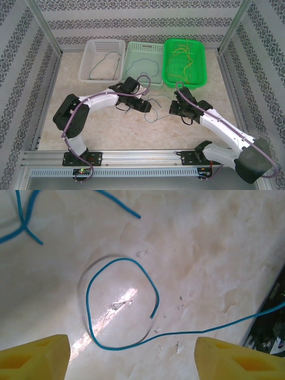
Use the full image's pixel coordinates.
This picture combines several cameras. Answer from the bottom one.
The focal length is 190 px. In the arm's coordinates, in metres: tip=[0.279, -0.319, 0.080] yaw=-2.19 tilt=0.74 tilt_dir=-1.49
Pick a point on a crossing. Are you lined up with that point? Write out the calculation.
Crossing: at (23, 223)
Going straight down, the gripper lands at: (86, 320)
Gap right in the image ≈ -0.044 m
Gap up in the image ≈ 0.070 m
Image right, in the arm's axes = (cos(yaw), sin(yaw)) = (cos(-2.19), sin(-2.19)) = (-0.580, -0.814)
Image up, in the arm's axes = (-sin(yaw), cos(yaw)) = (0.814, -0.580)
Move = gap right * image right + gap up * image up = -0.044 * (-0.580, -0.814) + 0.070 * (0.814, -0.580) = (0.083, -0.005) m
New position = tip + move = (0.279, -0.319) + (0.083, -0.005) = (0.362, -0.324) m
Distance to move = sqrt(0.083^2 + (-0.005)^2) = 0.083 m
Lined up (within 0.02 m)? 0.083 >= 0.02, so no
